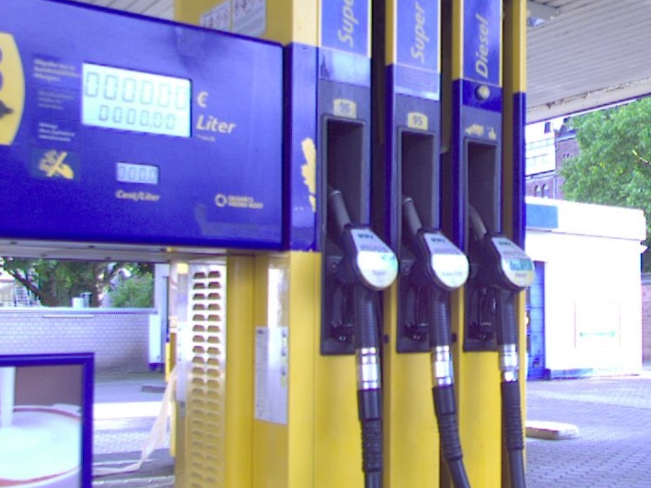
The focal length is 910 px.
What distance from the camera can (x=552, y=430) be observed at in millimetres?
10838

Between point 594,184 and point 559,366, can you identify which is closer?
point 559,366

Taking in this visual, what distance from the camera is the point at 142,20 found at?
4.42ft

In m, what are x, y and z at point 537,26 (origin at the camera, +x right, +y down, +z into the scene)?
(0.41, -0.40, 1.73)

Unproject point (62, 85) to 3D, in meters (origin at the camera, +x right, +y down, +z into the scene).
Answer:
(-0.33, -0.20, 1.25)

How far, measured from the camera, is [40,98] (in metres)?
1.37

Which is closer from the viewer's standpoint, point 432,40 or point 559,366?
point 432,40

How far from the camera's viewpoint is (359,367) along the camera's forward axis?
20.2m

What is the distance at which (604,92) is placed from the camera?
43.2ft

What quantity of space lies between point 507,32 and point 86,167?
783mm

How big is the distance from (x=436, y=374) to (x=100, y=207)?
30.4ft

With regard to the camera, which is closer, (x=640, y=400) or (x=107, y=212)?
(x=107, y=212)

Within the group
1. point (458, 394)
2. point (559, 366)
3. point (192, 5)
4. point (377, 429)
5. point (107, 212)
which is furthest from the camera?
point (559, 366)

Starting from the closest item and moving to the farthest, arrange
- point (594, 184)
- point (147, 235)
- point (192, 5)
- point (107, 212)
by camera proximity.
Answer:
point (107, 212)
point (192, 5)
point (147, 235)
point (594, 184)

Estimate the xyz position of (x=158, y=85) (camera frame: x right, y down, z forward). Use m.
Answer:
(-0.24, -0.22, 1.41)

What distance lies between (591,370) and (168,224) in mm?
23467

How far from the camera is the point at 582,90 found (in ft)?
44.1

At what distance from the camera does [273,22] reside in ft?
4.93

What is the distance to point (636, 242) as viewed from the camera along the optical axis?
81.0 feet

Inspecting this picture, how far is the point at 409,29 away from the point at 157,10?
644 mm

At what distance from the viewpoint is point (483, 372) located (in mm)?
10648

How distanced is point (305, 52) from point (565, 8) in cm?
61

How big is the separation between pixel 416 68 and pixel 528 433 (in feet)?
33.6
